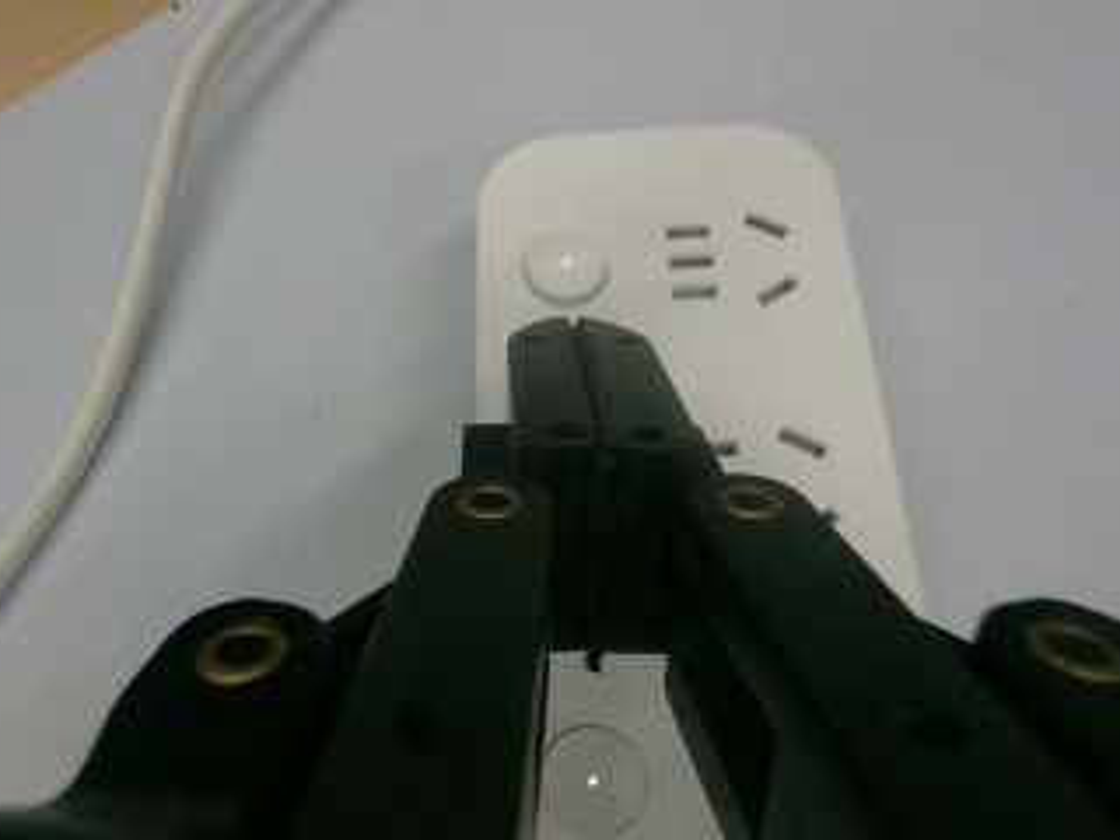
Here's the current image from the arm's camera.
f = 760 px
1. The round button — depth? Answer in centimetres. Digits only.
14.0
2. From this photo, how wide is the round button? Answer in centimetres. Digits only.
1.5
